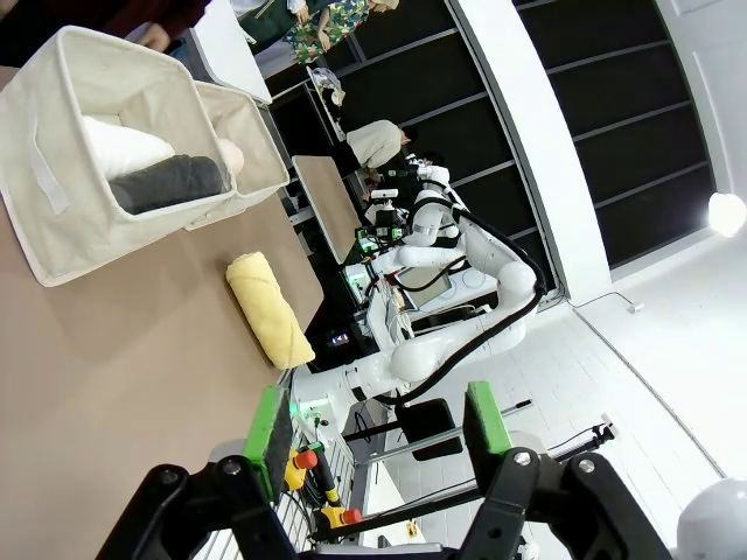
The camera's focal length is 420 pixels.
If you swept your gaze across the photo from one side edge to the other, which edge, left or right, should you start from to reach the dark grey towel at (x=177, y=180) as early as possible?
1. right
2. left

2

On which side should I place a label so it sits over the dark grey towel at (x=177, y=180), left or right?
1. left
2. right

1

